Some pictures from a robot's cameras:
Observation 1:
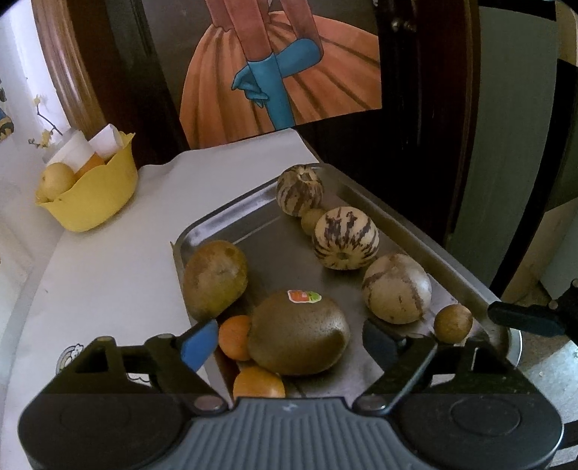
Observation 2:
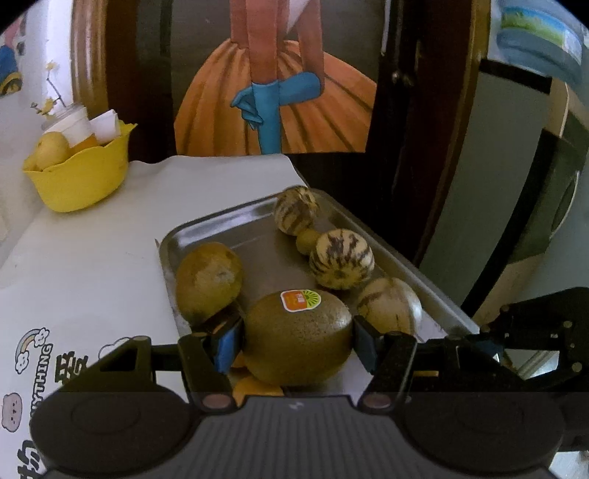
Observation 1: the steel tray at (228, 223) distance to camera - 12.4in
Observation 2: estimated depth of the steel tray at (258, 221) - 12.4in
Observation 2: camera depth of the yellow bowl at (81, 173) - 10.9in
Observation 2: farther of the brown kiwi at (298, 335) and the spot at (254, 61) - the spot at (254, 61)
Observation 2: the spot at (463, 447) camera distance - 1.4in
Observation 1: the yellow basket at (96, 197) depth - 13.5in
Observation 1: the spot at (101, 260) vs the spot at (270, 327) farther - the spot at (101, 260)
